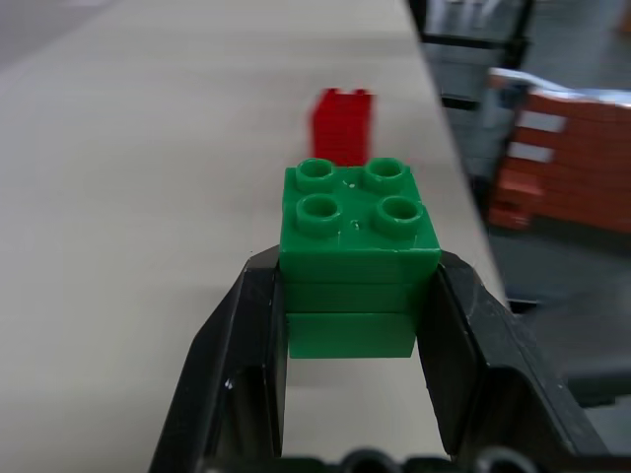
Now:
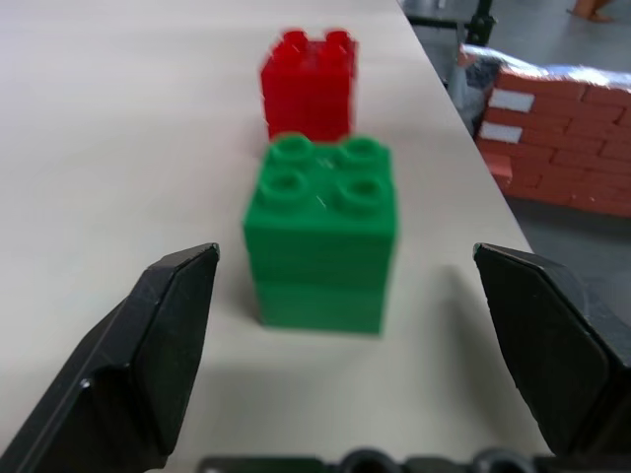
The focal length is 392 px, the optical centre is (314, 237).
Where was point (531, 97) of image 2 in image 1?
[562, 118]
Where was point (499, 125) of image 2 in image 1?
[528, 145]
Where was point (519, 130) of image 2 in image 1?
[549, 150]
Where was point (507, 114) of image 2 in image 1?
[537, 135]
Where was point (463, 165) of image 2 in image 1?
[447, 186]
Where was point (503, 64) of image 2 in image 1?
[532, 87]
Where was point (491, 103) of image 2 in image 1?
[520, 124]
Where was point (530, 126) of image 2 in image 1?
[561, 147]
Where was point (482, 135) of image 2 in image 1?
[511, 154]
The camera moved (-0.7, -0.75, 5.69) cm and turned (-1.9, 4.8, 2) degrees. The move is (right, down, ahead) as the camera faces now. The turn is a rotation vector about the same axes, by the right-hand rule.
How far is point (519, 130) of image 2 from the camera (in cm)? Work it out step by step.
Match in image 1: (549, 150)
Lens distortion: small
With the camera's turn undone = (549, 150) rotated by (1.9, -4.8, -2) degrees = (505, 133)
Parallax in x = 505 - 519 = -14 px
Pixels from centre = 505 - 314 = 191 px
Depth = (focal length × move right - pixels from centre × move ahead) / parallax = (392 × (-0.7) - 191 × 5.69) / (-14) = (-274.4 - 1086.79) / (-14) = -1361.19 / (-14) = 97.2 cm
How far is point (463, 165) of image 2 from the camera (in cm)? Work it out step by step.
Match in image 1: (447, 186)
Lens distortion: small
With the camera's turn undone = (447, 186) rotated by (1.9, -4.8, -2) degrees = (410, 170)
Parallax in x = 410 - 463 = -53 px
Pixels from centre = 410 - 314 = 96 px
Depth = (focal length × move right - pixels from centre × move ahead) / parallax = (392 × (-0.7) - 96 × 5.69) / (-53) = (-274.4 - 546.24) / (-53) = -820.64 / (-53) = 15.5 cm
